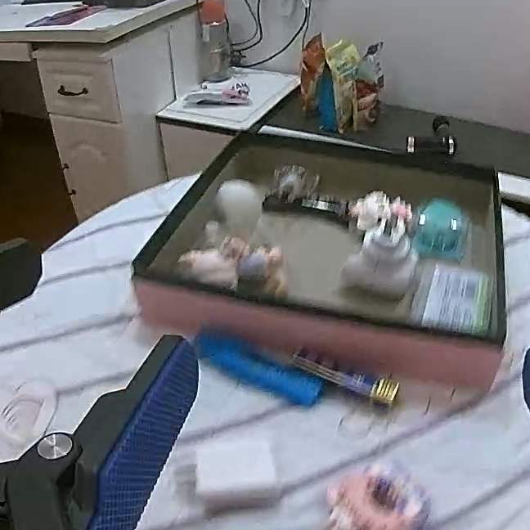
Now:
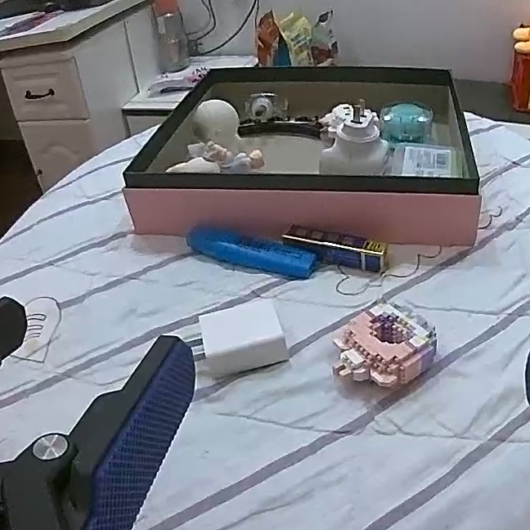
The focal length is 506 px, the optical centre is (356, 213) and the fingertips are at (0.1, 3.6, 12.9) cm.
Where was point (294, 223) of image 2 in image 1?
[305, 347]
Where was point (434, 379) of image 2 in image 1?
out of view
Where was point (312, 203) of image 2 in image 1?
[326, 333]
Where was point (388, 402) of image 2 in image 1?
out of view
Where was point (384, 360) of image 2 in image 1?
[373, 525]
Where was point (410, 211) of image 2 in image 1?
[428, 355]
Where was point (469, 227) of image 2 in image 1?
[487, 376]
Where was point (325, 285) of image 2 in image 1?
[328, 419]
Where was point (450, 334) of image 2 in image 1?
[444, 500]
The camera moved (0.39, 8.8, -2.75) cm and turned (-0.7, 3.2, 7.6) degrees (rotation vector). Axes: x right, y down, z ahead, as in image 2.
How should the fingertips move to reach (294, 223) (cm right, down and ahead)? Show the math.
Same point in image 1: (305, 347)
Lens distortion: small
With the camera's turn undone = (305, 347) rotated by (0.7, -3.2, -7.6) degrees = (294, 349)
Shift in y = 349 - 223 = 126 px
Pixels from centre = 349 - 213 = 136 px
Depth = (focal length * move down - pixels from centre * move ahead) / shift = (506 * 8.8 - 136 * (-2.75)) / 126 = (4452.8 - (-374)) / 126 = 4826.8 / 126 = 38.3 cm
Right of the camera = (x - centre x) * depth / focal length = (294 - 356) * 38.3 / 506 = -4.7 cm
Down from the camera = (y - centre y) * depth / focal length = (223 - 213) * 38.3 / 506 = 0.8 cm
Offset = (right, down, depth) - fingertips = (-4.7, 0.8, 38.3) - (0.1, 3.6, 12.9) = (-4.8, -2.8, 25.4) cm
Is that point where the fingertips would close? no
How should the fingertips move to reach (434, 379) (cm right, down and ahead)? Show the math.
Same point in image 1: out of view, so can't triangulate
Depth by eye ~ 27.9 cm
Right of the camera ~ 4.5 cm
Down from the camera ~ 9.6 cm
Offset = (right, down, depth) - fingertips = (4.5, 9.6, 27.9) - (0.1, 3.6, 12.9) = (4.4, 6.0, 15.0) cm
Is that point where the fingertips would close? no
